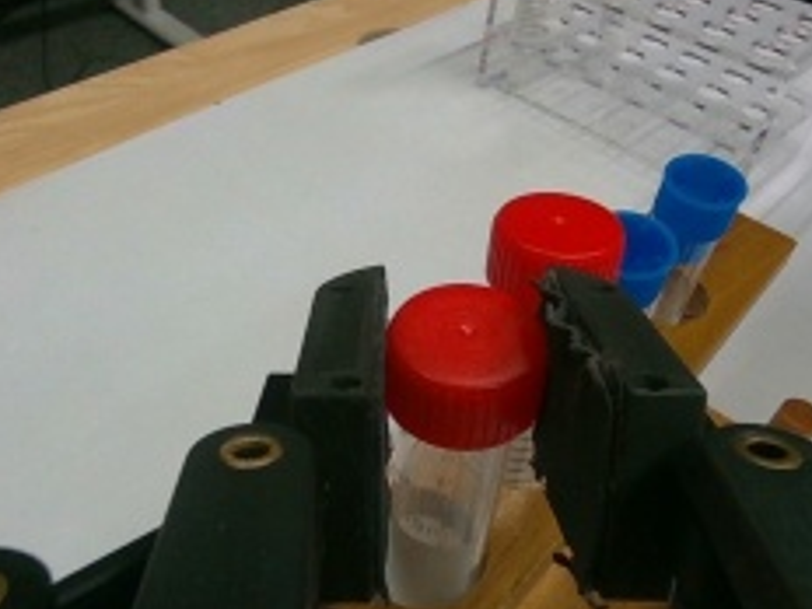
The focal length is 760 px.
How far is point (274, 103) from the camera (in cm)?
39.2
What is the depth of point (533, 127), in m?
0.393
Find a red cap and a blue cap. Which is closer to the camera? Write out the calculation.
Red cap: at (467, 348), depth ≈ 9.2 cm
Blue cap: at (705, 187), depth ≈ 15.3 cm
Compare the depths: 9.2 < 15.3
Answer: red cap
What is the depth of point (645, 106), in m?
0.355
